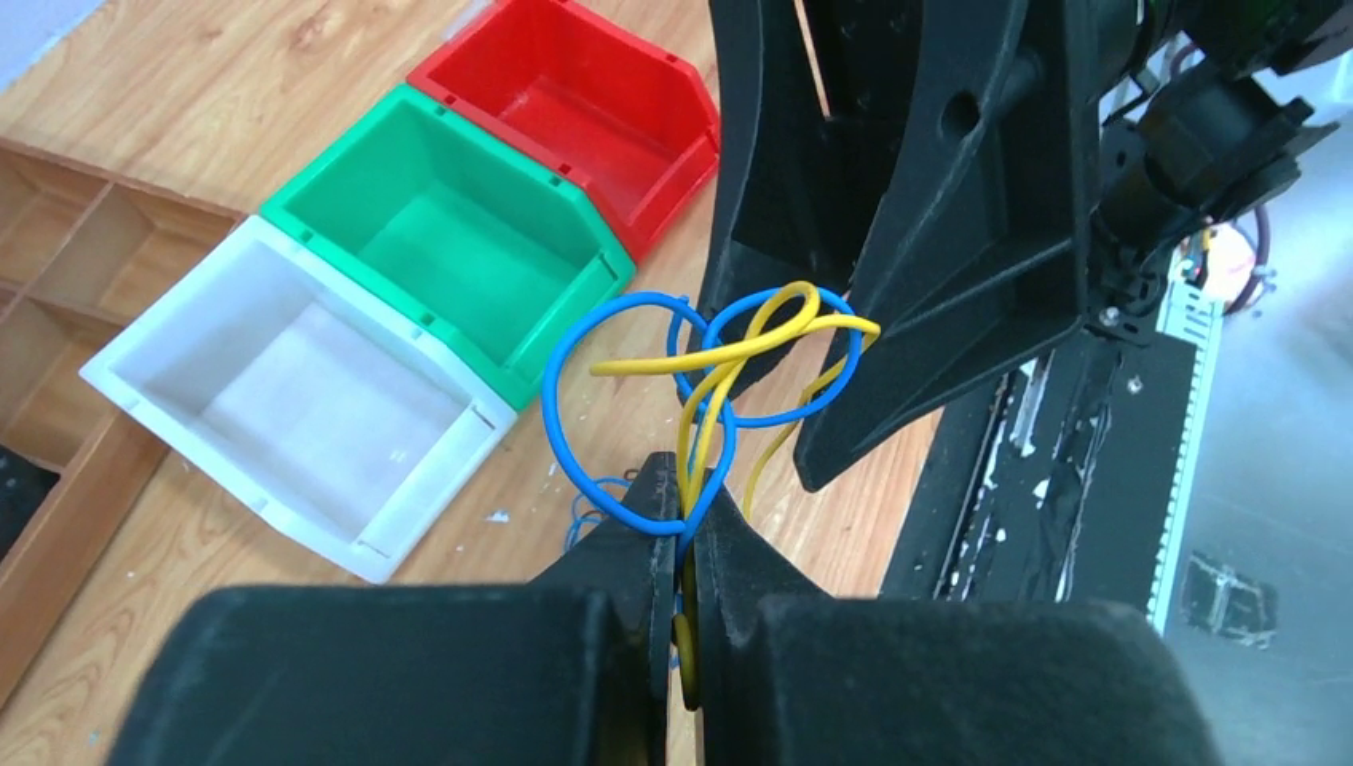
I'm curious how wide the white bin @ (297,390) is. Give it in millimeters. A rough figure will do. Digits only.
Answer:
119
